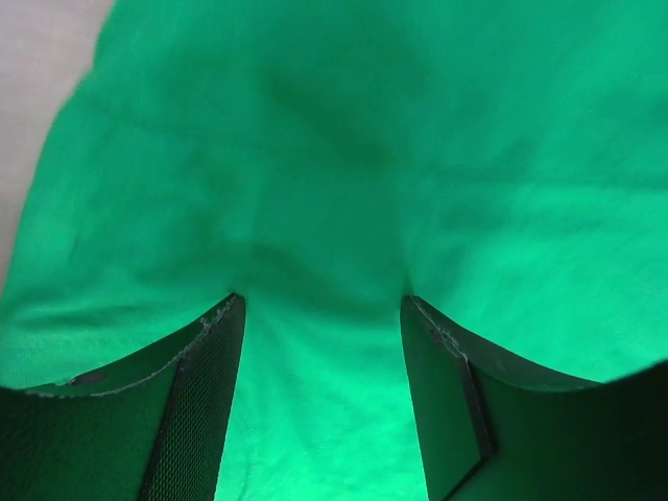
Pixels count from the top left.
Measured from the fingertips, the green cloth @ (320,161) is 51 millimetres away.
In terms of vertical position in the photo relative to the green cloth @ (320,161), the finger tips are further down.
